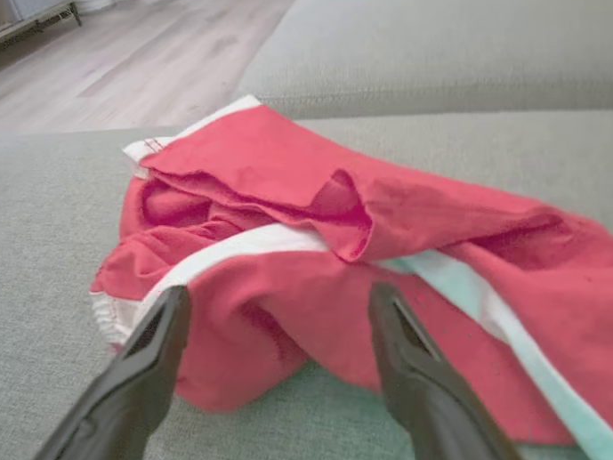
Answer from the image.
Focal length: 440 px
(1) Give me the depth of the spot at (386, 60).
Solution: 53.0 cm
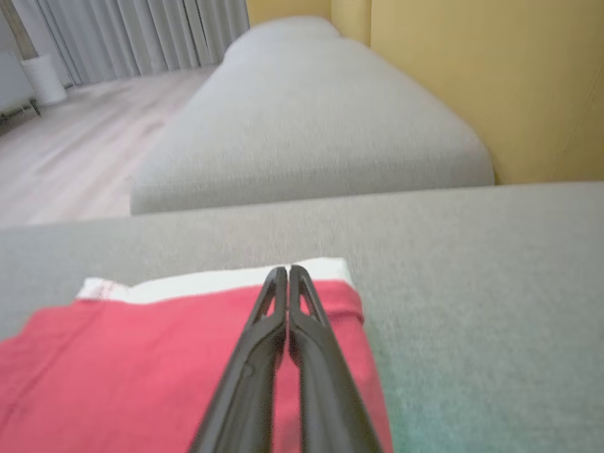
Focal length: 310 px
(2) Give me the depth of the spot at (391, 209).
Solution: 27.4 cm
